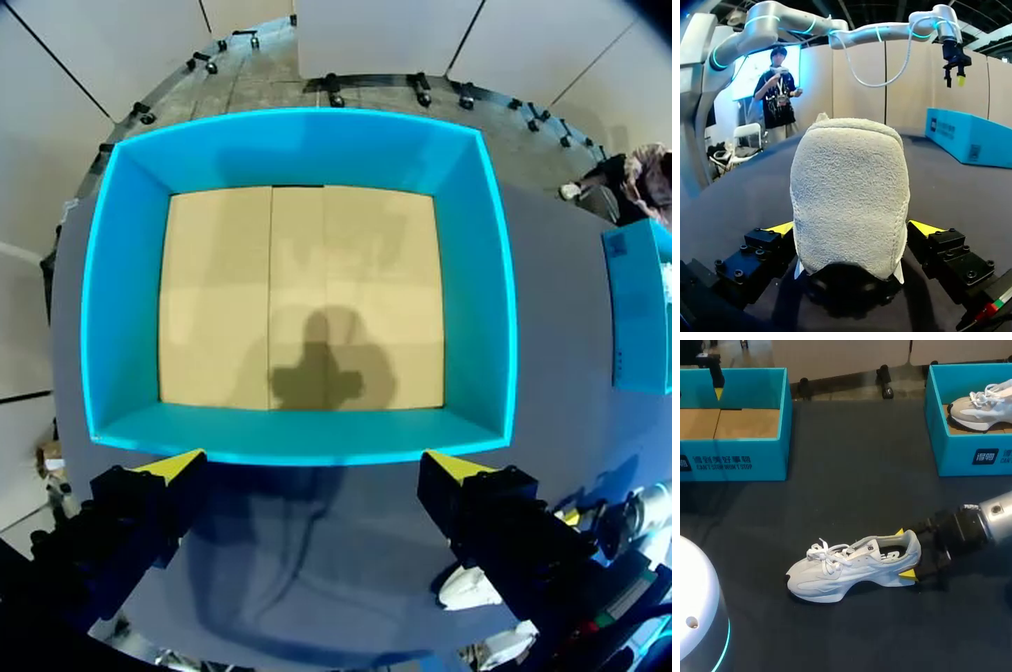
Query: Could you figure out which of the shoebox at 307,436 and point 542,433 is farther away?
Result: point 542,433
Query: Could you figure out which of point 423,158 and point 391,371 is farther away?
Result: point 391,371
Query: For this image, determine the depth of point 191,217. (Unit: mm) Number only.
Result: 329
